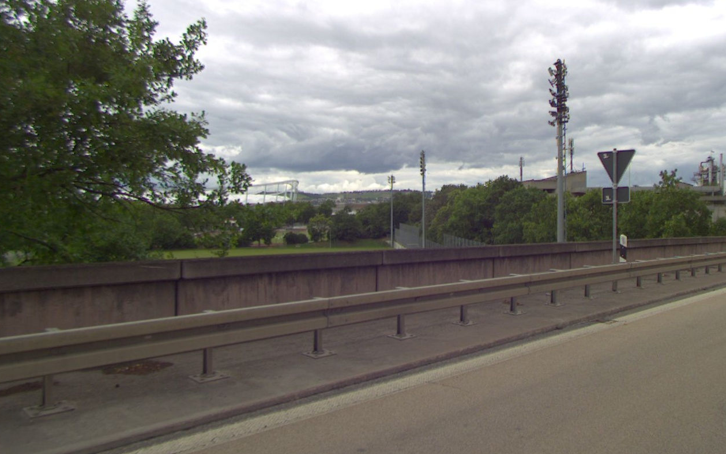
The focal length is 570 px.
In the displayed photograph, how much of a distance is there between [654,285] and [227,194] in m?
9.75

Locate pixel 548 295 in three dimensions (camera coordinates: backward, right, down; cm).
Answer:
(-1084, 359, 128)

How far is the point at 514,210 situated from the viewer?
231 feet

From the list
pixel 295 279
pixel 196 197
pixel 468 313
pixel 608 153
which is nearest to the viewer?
pixel 295 279

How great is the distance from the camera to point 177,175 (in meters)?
7.50

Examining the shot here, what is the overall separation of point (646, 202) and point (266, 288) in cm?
4456

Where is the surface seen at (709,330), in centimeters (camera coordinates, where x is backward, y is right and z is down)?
(-792, 501, 144)

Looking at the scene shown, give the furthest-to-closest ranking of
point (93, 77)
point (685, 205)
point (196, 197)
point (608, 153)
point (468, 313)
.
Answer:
point (685, 205) > point (608, 153) > point (468, 313) > point (196, 197) > point (93, 77)

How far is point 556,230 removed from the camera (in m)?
51.1

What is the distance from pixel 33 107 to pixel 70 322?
220 centimetres

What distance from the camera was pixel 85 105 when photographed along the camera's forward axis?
19.5ft

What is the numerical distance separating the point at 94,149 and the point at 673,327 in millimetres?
8137

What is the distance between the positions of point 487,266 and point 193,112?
5.78 m

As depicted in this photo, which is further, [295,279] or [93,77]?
[295,279]

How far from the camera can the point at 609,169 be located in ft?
38.9

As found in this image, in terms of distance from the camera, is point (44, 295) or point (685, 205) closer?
point (44, 295)

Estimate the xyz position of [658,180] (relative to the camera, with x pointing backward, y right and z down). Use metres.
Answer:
(-44.34, 23.78, -3.56)

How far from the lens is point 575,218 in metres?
47.4

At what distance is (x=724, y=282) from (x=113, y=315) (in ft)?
47.1

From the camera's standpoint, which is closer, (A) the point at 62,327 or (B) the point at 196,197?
(A) the point at 62,327

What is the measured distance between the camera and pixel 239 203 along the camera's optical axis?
27.1ft

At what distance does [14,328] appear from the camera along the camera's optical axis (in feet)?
17.7

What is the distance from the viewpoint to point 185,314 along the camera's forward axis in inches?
254
